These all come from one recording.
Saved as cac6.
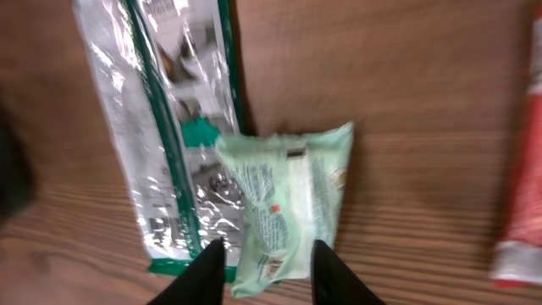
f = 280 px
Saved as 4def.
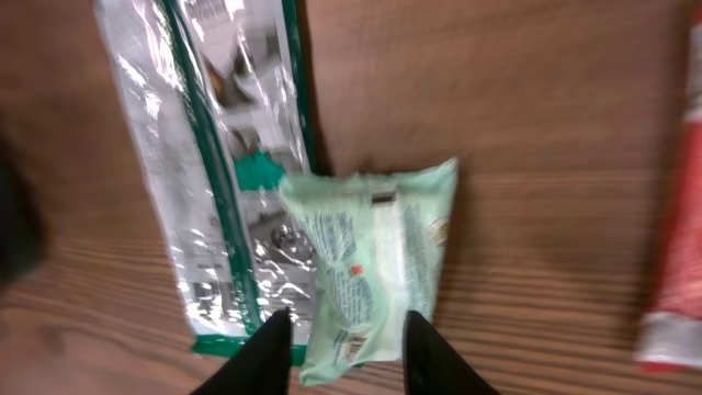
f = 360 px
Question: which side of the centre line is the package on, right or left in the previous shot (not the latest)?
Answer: left

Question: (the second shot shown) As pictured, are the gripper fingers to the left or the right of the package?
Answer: right

